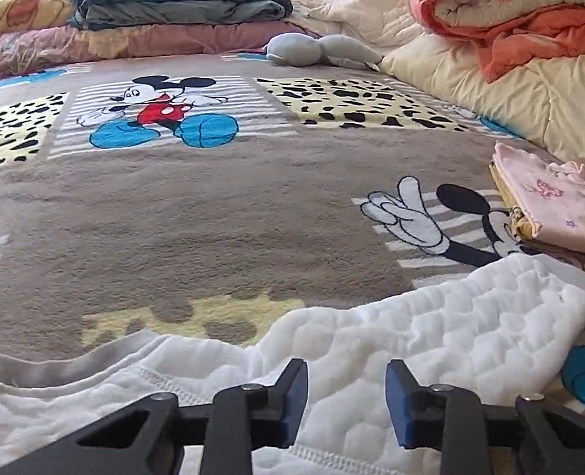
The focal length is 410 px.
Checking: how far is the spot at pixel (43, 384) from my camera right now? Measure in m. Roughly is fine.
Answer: about 0.17 metres
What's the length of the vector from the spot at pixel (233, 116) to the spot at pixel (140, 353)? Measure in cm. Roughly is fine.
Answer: about 39 centimetres
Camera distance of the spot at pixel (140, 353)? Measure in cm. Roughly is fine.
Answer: about 19 centimetres
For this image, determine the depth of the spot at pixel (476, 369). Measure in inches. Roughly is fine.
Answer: about 7 inches
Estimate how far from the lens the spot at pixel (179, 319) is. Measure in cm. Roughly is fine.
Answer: about 23 centimetres
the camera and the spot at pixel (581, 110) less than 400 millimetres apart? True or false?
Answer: false
